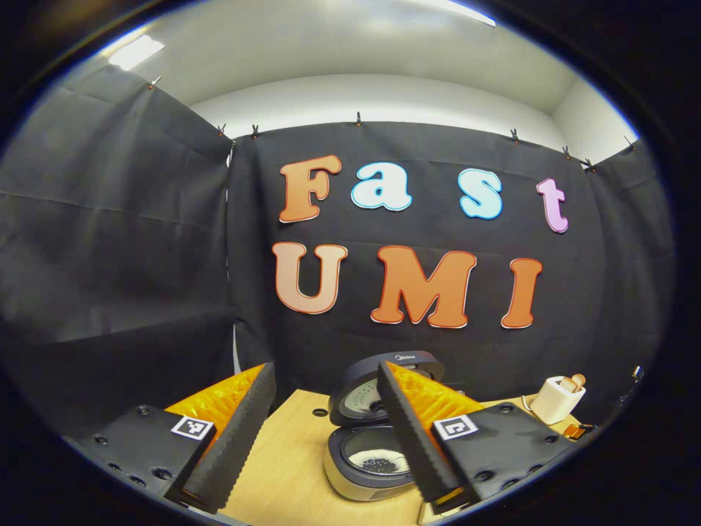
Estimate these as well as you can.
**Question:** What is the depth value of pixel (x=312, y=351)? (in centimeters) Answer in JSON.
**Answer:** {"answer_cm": 90.9}

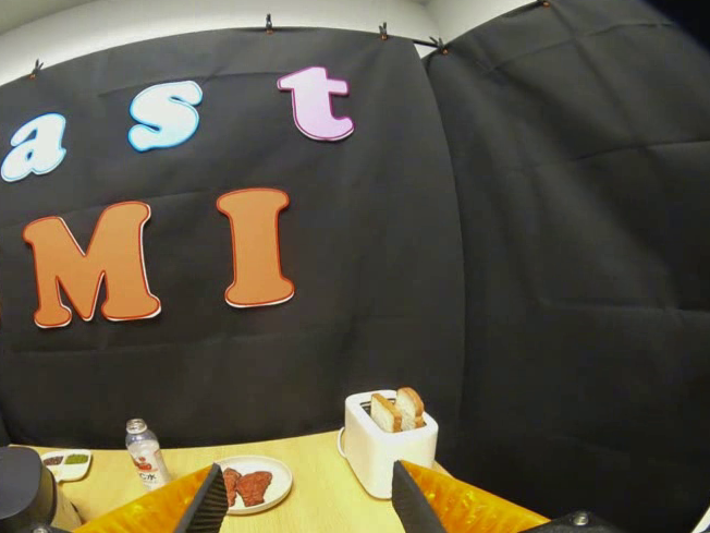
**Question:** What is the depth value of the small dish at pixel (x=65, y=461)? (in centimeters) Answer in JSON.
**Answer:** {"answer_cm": 49.3}

